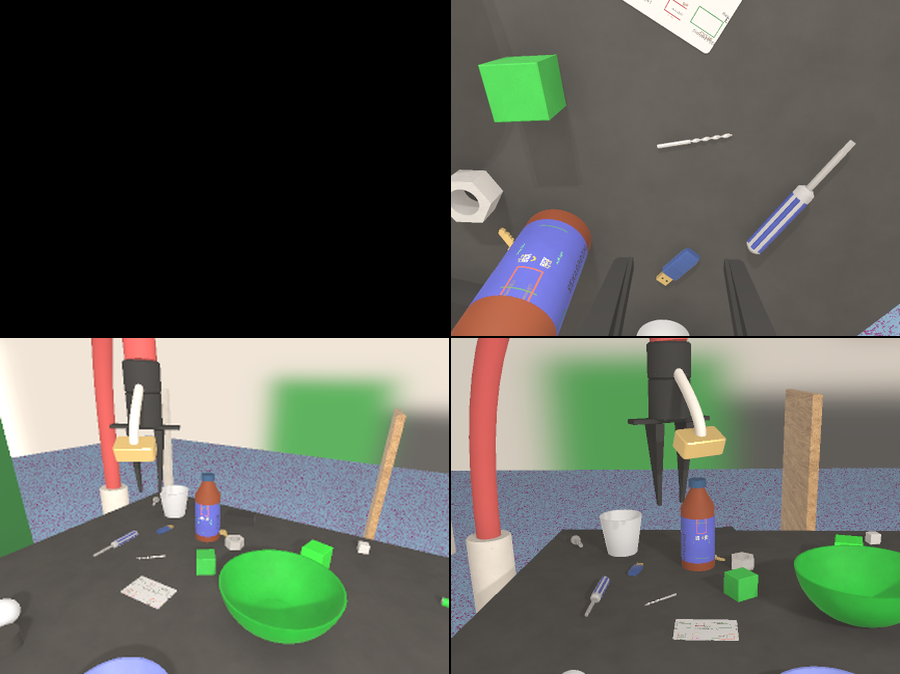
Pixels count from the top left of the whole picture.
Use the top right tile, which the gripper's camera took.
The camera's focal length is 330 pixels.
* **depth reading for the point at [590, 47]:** 9 inches
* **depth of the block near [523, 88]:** 8 inches
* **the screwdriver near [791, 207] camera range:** 11 inches
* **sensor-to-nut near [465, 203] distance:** 11 inches
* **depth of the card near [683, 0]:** 8 inches
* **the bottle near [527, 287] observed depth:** 8 inches
